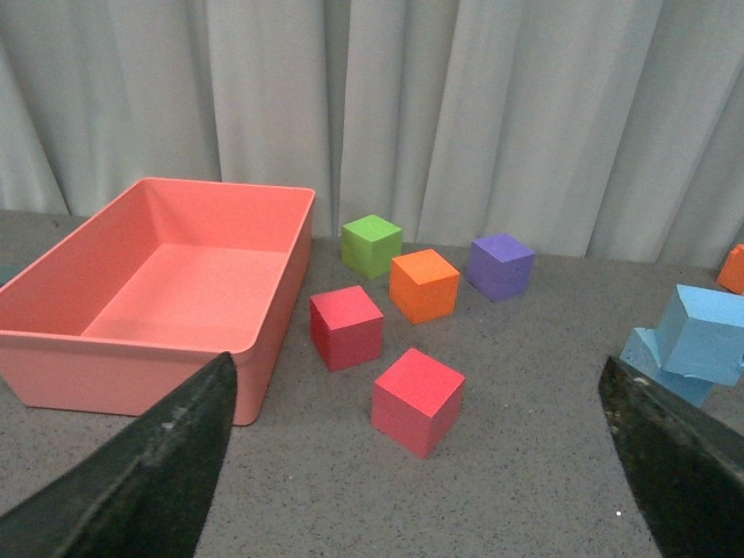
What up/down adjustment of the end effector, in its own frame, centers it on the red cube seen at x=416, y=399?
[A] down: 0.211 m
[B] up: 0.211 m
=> [A]
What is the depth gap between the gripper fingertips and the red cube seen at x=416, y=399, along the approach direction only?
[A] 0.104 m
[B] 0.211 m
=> [B]
